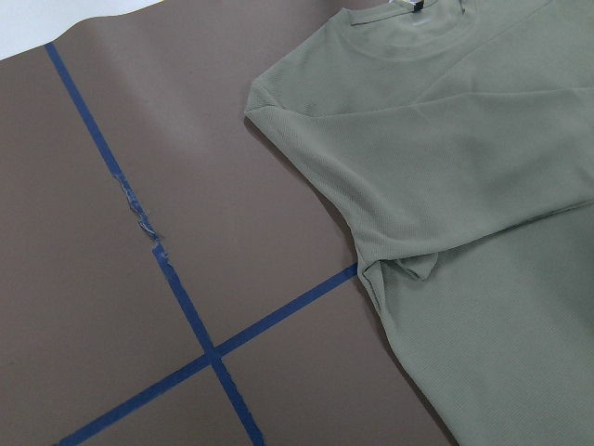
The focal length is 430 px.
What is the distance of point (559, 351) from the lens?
384mm

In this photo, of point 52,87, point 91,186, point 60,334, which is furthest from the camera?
point 52,87

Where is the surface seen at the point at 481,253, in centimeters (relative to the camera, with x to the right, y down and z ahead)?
(17.8, 2.7, 41.8)

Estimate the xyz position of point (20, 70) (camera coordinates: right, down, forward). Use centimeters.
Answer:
(-30.3, -17.0, 47.1)

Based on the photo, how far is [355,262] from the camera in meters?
0.408

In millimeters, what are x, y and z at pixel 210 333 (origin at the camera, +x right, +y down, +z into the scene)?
(-75, 93, 373)

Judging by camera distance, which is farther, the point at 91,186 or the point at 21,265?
the point at 91,186

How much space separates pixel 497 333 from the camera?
15.26 inches

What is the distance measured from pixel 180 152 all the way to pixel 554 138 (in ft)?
1.325

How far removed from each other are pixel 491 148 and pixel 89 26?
1.561ft

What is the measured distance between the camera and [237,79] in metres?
0.485

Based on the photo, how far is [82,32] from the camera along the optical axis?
497 mm

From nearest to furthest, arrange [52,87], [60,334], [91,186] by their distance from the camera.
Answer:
[60,334] < [91,186] < [52,87]

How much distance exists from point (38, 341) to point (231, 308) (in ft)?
0.534

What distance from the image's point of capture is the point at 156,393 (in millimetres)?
352

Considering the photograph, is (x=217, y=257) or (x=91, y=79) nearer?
(x=217, y=257)

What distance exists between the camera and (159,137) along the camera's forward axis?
1.471 ft

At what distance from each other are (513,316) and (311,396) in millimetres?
199

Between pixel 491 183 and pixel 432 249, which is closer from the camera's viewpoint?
pixel 432 249

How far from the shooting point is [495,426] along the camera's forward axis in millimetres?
356

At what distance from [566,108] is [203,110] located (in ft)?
1.347

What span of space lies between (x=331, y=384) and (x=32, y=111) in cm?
40.8

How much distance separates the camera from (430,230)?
1.356 feet
